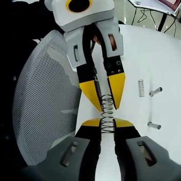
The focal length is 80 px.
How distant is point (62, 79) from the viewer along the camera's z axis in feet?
0.728

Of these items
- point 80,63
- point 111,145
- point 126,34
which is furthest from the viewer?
point 126,34

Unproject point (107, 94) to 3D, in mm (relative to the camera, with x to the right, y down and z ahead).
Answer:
(51, 10, 230)

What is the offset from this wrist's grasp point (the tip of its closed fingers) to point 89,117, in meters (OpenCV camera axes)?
(-0.030, 0.023, 0.098)

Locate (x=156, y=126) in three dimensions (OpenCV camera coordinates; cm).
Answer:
(15.4, 9.3, 13.1)

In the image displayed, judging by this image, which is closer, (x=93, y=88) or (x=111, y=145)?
(x=93, y=88)

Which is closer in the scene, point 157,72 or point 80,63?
point 80,63

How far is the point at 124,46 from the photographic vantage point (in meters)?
0.267

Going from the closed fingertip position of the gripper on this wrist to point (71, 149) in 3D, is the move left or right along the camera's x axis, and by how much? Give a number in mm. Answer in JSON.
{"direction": "left", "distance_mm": 45}

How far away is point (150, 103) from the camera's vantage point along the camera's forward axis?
185 mm

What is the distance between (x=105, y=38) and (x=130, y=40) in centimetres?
28.5

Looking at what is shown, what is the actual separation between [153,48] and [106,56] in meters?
0.316

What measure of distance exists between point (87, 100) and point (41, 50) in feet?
0.629

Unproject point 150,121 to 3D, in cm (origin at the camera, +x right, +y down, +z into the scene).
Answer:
(16.8, 9.3, 17.0)

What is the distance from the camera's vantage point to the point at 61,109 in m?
0.228

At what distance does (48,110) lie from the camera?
0.194m

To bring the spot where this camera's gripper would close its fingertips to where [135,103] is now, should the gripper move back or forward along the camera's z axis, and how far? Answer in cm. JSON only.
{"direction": "forward", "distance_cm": 7.4}

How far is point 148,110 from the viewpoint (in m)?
0.183

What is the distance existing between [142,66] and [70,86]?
0.251 metres

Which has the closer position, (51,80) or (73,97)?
(51,80)

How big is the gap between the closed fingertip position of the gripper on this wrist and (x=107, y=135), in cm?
9.8

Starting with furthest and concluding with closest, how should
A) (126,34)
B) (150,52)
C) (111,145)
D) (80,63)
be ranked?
(126,34) → (150,52) → (111,145) → (80,63)

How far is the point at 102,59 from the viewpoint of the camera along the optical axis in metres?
0.272

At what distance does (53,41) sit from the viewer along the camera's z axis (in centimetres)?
17.1

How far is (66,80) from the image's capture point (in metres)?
0.235

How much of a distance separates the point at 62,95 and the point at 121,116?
6.98 inches

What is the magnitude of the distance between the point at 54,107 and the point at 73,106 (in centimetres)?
7.1
